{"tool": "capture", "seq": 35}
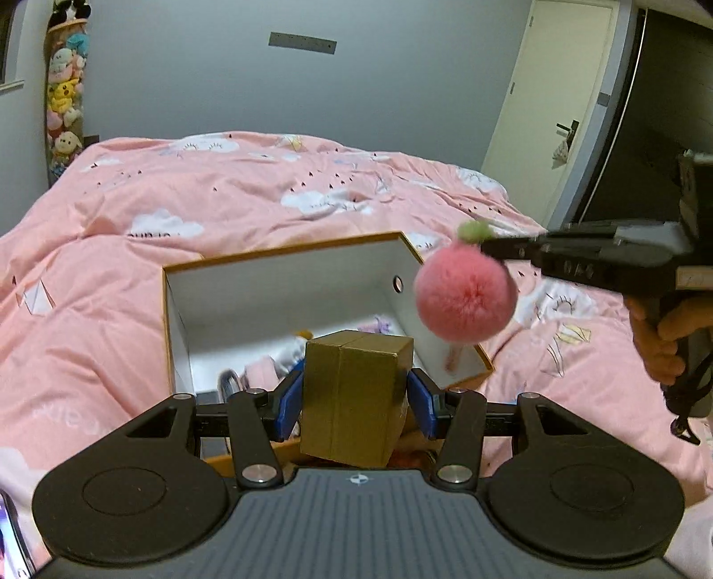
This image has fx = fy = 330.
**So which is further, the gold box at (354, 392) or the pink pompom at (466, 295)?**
the pink pompom

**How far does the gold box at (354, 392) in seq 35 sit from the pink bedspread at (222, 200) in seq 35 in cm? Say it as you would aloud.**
fifty-seven centimetres

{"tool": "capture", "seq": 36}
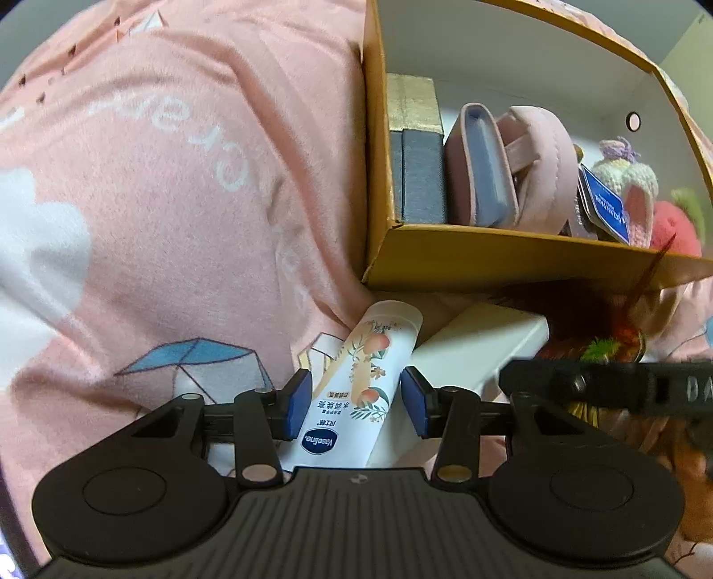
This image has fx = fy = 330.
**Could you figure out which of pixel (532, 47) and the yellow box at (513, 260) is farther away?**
pixel (532, 47)

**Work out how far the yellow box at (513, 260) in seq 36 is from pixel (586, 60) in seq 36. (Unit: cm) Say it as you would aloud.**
twenty-five centimetres

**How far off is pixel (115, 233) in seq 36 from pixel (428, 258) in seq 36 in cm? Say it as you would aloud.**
thirteen centimetres

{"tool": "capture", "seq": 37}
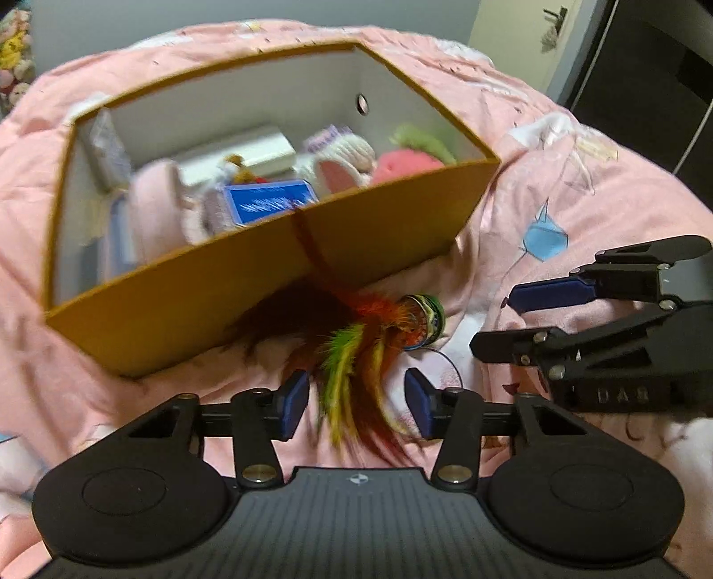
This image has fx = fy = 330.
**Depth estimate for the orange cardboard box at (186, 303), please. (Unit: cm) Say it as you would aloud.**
seventeen centimetres

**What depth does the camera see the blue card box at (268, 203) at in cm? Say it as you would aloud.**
nineteen centimetres

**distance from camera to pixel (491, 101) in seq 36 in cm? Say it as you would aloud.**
twenty-seven centimetres

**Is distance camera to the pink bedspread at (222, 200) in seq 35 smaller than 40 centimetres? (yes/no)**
no

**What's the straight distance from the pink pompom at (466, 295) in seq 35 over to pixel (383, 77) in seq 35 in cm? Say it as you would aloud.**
two hundred twenty-seven centimetres

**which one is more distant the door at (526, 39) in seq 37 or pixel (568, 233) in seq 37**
the door at (526, 39) in seq 37

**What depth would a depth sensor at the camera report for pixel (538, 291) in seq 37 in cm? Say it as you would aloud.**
nineteen centimetres

